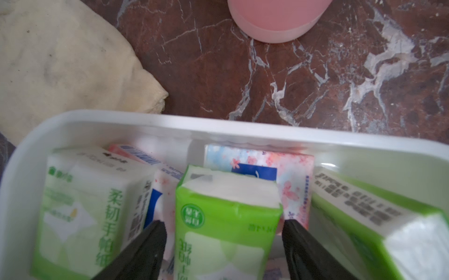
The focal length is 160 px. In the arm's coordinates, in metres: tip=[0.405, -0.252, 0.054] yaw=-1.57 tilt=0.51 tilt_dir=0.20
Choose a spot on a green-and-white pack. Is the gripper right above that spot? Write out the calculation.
Green-and-white pack: pixel (225, 243)
Going straight down, the gripper lands at: (223, 227)
Offset right in the picture: about 0.003 m
Offset up in the picture: about 0.003 m
Picture right, in the arm's axes = (cos(yaw), sin(yaw)) = (cos(-1.57), sin(-1.57)) = (0.001, -1.000)
Picture up, in the arm's axes = (-sin(yaw), cos(yaw)) = (1.000, 0.001)
Move = offset right * picture right + offset up * picture up = 0.003 * (0.001, -1.000) + 0.003 * (1.000, 0.001) = (0.003, -0.003) m
Target = tip + move = (0.405, -0.252) + (0.003, -0.003) = (0.408, -0.255) m
Distance to move = sqrt(0.003^2 + (-0.003)^2) = 0.004 m
Lined up (within 0.02 m)? 0.004 < 0.02, so yes
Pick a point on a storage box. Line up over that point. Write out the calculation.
Storage box: pixel (218, 123)
Going straight down, the gripper lands at: (223, 227)
Offset right in the picture: about 0.001 m
Offset up in the picture: about 0.057 m
Picture right, in the arm's axes = (cos(yaw), sin(yaw)) = (cos(-1.57), sin(-1.57)) = (0.001, -1.000)
Picture up, in the arm's axes = (-sin(yaw), cos(yaw)) = (1.000, 0.001)
Move = offset right * picture right + offset up * picture up = 0.001 * (0.001, -1.000) + 0.057 * (1.000, 0.001) = (0.057, -0.001) m
Target = tip + move = (0.405, -0.252) + (0.057, -0.001) = (0.462, -0.253) m
Distance to move = sqrt(0.057^2 + (-0.001)^2) = 0.057 m
Lined up already (within 0.02 m)? 0.057 >= 0.02, so no
